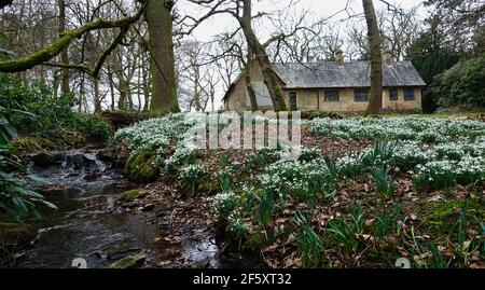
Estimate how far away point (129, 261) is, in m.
3.410
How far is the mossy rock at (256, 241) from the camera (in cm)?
361.5
